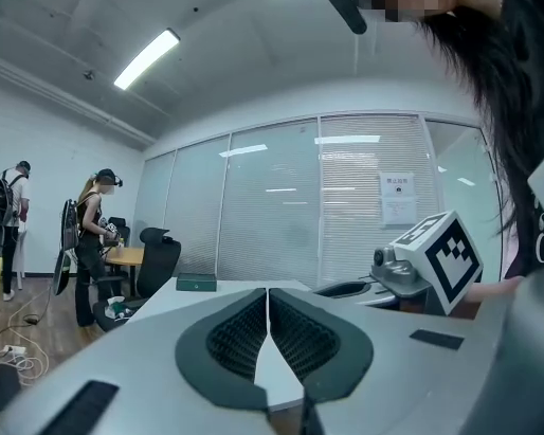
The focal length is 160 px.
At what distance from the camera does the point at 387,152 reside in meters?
1.217

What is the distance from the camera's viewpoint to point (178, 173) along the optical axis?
6.791 feet

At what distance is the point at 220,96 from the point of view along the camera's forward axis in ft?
6.572

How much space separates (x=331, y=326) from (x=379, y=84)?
229.9 cm

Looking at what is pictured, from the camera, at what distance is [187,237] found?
1.839m

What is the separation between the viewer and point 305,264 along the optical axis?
4.459 ft

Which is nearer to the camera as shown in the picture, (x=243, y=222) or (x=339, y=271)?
(x=339, y=271)

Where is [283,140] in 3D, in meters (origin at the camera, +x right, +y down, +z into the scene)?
(0.122, -0.813, 1.576)

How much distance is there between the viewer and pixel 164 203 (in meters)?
2.091

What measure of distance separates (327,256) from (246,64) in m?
2.783

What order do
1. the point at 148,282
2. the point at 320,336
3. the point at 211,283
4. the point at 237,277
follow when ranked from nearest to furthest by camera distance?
the point at 320,336, the point at 211,283, the point at 148,282, the point at 237,277

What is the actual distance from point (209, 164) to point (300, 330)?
2109 mm

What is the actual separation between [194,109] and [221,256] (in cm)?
241.0

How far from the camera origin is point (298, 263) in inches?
54.33

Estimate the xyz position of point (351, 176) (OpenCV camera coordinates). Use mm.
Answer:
(708, -360, 1311)

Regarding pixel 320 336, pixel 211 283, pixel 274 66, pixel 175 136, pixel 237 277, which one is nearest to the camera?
pixel 320 336

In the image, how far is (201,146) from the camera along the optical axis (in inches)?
77.93

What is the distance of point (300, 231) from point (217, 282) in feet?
2.628

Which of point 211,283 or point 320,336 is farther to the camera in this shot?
point 211,283

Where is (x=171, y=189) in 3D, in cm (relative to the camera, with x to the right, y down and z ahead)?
(-145.9, -39.7, 207.2)

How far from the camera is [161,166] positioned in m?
2.258

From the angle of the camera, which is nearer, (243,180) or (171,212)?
(243,180)

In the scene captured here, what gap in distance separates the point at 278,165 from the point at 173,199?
1575 millimetres
